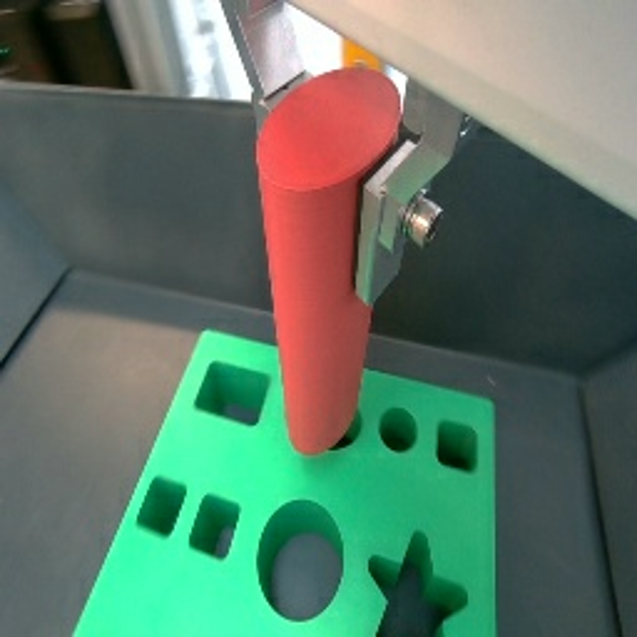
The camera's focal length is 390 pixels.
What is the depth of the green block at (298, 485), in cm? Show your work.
True size ~ 23.7 cm
Edges: (138, 485), (493, 485)
Size in pixels = 493 - 138 = 355 px
Distance = focal length * true size / size in pixels = 390 * 23.7 / 355 = 26.0 cm
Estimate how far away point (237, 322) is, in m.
0.396
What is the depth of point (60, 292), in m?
0.434
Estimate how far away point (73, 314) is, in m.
0.416
